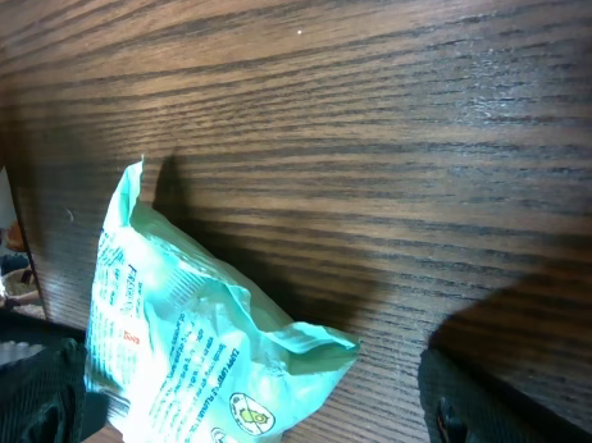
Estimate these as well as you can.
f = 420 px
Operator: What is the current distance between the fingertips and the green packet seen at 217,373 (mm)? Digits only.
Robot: 14
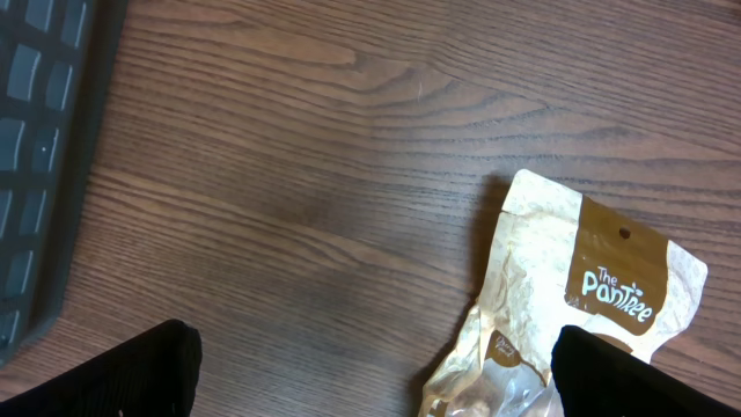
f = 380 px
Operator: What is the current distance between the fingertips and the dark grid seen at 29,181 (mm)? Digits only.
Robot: 223
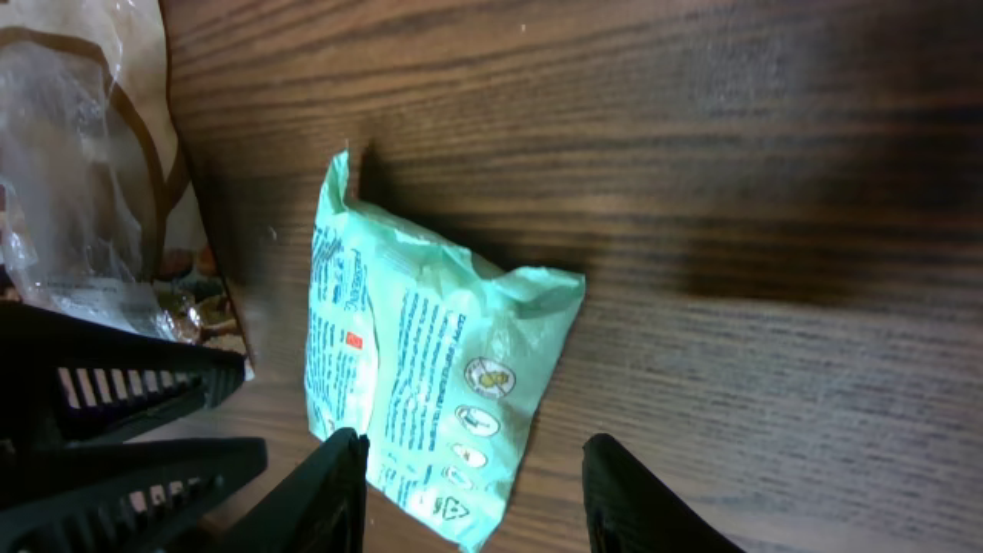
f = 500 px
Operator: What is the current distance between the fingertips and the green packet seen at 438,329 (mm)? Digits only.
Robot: 35
